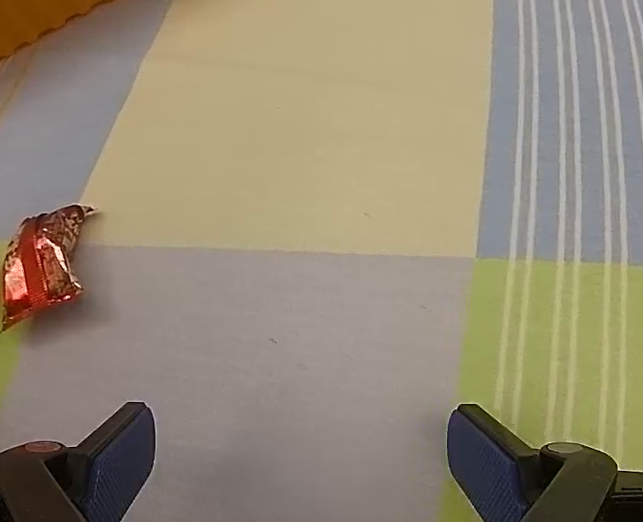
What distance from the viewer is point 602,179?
201 mm

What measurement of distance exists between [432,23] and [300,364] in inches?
5.78

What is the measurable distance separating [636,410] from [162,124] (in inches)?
7.79

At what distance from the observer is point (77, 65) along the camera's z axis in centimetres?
28.6

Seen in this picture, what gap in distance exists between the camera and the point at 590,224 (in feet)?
0.64

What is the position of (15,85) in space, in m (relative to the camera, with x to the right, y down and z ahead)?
(-0.149, -0.086, 0.290)

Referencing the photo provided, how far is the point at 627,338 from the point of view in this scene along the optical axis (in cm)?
17.4

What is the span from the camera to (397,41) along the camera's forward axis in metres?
0.25

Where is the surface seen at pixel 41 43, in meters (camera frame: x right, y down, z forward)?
(-0.142, -0.111, 0.303)

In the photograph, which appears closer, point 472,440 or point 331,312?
point 472,440

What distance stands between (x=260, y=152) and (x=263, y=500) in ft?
0.40

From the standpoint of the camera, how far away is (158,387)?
198mm

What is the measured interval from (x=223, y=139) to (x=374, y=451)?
0.423 ft

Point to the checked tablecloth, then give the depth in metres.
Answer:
(391,87), 0.238 metres

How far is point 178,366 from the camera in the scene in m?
0.20

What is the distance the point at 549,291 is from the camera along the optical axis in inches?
7.36

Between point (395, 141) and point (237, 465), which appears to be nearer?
point (237, 465)

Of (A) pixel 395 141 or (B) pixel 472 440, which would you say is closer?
(B) pixel 472 440
